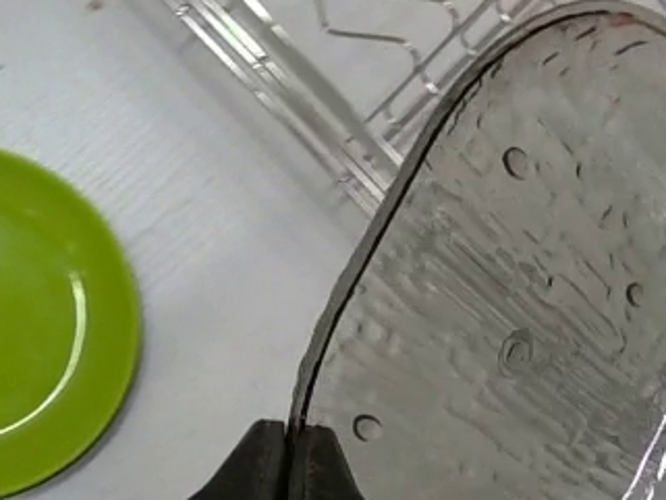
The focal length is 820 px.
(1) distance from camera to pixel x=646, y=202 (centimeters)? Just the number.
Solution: 19.4
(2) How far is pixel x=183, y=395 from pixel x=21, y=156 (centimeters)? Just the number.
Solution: 13.2
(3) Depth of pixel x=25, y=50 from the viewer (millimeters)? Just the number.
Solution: 389
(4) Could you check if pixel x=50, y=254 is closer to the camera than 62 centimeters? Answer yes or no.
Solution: yes
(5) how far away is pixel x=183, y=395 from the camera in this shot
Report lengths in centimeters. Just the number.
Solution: 37.9
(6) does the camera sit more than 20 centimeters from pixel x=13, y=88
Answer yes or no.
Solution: yes
